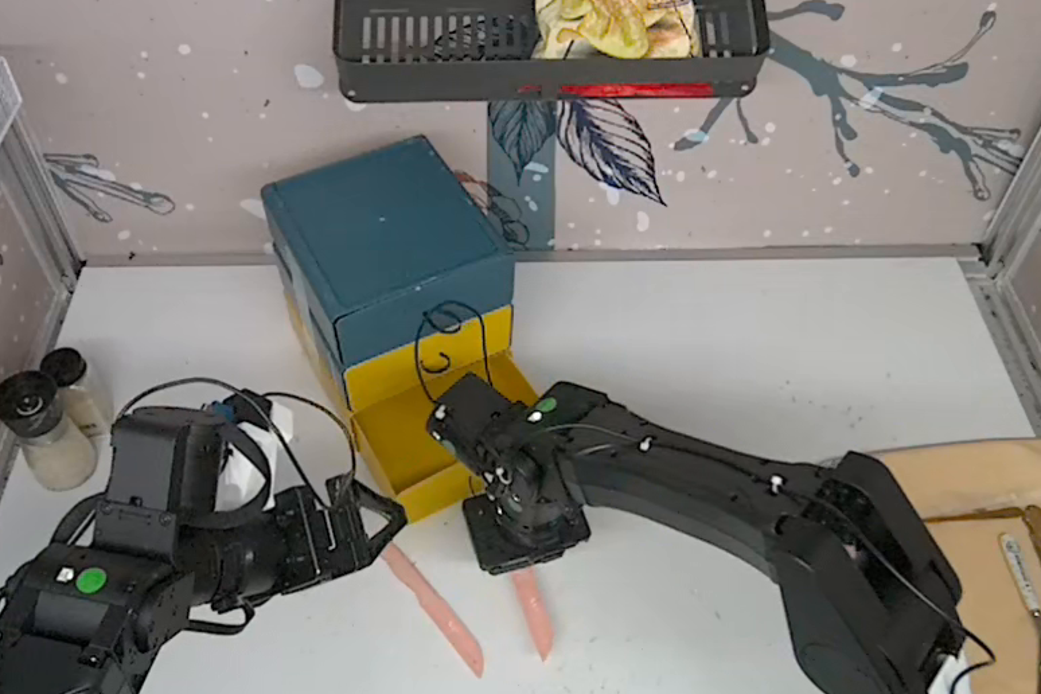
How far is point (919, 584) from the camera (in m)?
0.573
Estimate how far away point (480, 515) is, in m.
0.858
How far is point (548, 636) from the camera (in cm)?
89.8
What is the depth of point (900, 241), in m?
1.282
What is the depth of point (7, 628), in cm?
50.4
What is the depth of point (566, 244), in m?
1.267
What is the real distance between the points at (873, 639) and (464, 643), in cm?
45.8
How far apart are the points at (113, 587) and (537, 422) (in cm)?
31.1
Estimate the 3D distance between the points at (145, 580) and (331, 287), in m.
0.416
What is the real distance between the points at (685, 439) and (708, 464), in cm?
3.6
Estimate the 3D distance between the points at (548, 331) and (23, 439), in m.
0.574
